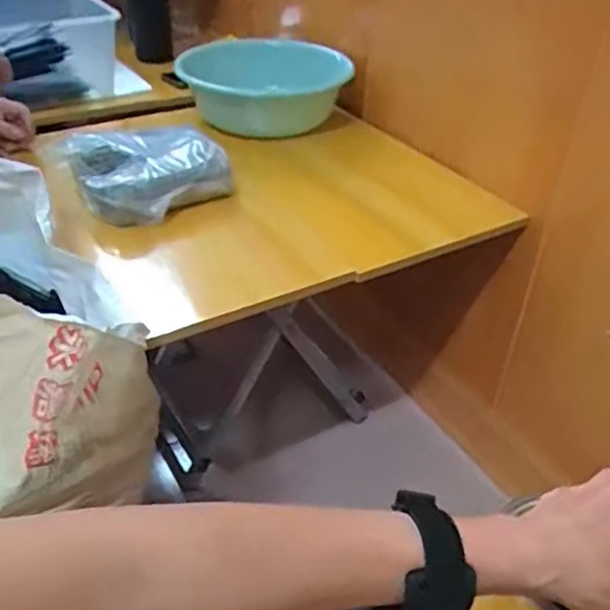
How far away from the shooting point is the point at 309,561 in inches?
11.57

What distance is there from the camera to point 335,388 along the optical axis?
4.055 ft

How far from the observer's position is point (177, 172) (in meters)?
0.925

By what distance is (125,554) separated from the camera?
0.270 m

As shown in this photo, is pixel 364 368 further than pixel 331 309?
Yes

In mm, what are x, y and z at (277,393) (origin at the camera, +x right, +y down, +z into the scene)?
(-63, 198, 1450)

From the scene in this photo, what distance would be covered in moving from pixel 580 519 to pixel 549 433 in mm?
675

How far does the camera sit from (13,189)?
0.788m

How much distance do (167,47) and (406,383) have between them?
1613 mm

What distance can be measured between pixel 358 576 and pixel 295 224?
740mm

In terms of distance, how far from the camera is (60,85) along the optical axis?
112.5 cm

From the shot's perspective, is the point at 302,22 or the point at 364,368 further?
the point at 302,22

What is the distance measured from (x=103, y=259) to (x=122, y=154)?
0.158m

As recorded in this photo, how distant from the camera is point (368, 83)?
1285 millimetres

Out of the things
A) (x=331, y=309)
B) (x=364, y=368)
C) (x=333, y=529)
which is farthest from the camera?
(x=364, y=368)

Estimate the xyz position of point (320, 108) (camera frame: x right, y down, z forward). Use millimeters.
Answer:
(27, -346, 1139)

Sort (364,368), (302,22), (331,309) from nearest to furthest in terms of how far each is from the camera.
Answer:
(331,309), (364,368), (302,22)

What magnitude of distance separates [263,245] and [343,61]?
0.497 metres

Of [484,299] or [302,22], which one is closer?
[484,299]

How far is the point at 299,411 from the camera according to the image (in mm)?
1490

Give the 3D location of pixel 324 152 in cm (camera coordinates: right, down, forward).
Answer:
(3.3, -25.6, 108.9)

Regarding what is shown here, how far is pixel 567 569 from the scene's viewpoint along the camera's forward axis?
324 mm

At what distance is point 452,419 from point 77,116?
95.3 cm
